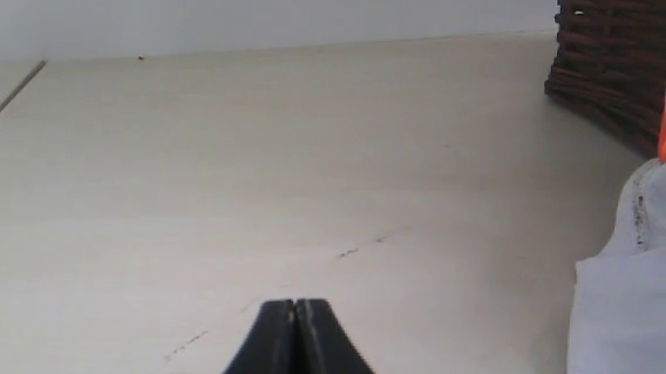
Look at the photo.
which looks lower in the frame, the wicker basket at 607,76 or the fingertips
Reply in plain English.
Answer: The fingertips are lower in the frame.
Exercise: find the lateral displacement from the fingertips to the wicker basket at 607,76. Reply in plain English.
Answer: 241 millimeters right, approximately.
